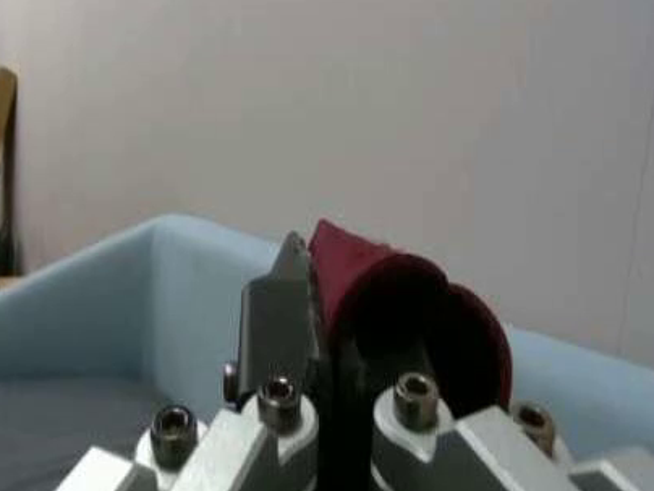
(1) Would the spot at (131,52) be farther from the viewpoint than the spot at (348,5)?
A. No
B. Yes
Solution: B
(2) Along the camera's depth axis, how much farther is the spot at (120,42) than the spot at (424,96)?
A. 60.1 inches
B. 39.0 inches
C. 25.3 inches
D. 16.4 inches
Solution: B
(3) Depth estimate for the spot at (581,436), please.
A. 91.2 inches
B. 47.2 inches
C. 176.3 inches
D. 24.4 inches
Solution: D
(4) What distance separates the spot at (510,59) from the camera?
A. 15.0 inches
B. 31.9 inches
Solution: B
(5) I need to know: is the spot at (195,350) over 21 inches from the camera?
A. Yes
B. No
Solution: A
